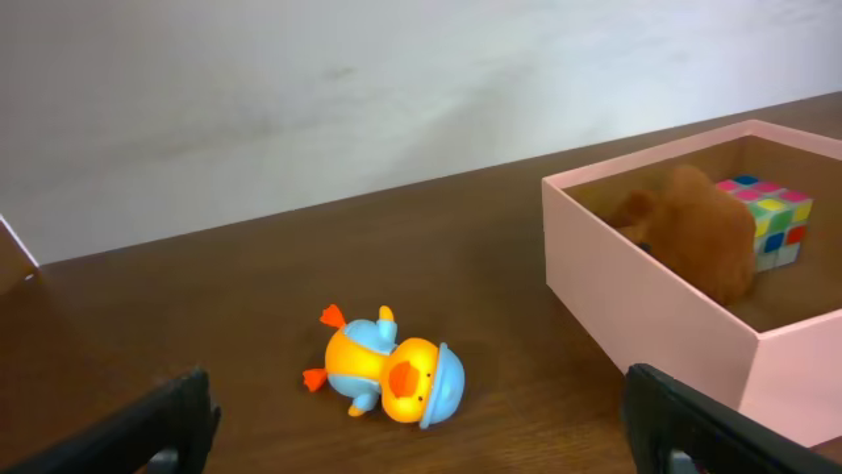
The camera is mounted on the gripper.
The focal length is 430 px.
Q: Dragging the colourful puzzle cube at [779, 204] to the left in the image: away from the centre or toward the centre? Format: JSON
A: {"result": "toward the centre"}
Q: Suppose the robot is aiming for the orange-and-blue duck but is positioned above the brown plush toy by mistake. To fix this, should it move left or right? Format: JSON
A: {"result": "left"}
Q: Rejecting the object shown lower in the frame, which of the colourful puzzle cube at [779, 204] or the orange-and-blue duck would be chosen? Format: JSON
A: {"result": "the colourful puzzle cube"}
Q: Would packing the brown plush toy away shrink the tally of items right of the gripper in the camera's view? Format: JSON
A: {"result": "yes"}
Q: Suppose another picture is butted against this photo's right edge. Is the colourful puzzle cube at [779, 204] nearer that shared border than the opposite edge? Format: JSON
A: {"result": "yes"}
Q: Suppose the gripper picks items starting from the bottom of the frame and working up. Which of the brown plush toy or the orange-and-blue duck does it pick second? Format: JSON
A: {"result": "the brown plush toy"}
